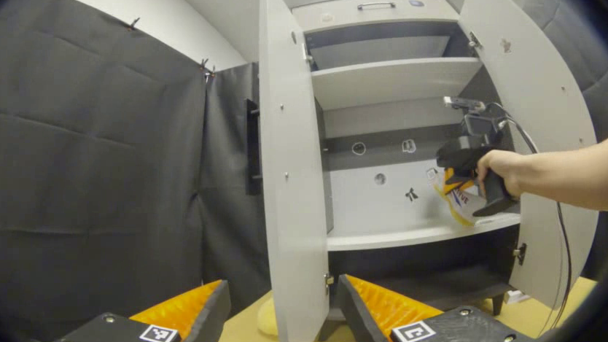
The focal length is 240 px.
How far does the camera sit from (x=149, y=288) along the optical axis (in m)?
0.697

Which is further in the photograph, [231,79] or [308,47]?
[231,79]

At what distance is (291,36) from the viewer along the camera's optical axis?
400mm

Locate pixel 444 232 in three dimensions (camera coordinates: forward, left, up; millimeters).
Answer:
(412, -296, -148)

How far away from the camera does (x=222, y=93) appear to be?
0.954 meters

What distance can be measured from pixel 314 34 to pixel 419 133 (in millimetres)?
454

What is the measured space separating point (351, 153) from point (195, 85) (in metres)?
0.853

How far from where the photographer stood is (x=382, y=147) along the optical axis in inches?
26.24

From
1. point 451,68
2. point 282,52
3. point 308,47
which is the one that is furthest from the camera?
point 308,47

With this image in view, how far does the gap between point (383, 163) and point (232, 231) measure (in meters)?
0.593

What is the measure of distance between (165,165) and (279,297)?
90.5 cm

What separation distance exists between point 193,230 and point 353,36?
0.962 metres

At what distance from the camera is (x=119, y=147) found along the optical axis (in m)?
0.725

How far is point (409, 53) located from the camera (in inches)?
25.54

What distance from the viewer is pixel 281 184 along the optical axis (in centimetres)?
26.3

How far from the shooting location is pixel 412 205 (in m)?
0.636

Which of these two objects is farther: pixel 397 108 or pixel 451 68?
pixel 397 108

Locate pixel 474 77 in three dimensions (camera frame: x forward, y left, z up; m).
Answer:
(0.495, -0.505, 0.299)

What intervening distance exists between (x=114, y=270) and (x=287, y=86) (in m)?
0.932

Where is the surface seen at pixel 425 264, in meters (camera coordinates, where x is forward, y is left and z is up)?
(0.591, -0.374, -0.322)

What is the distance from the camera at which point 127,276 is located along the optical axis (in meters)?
0.631

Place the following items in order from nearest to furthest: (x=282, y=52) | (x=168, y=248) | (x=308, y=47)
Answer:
(x=282, y=52) → (x=308, y=47) → (x=168, y=248)
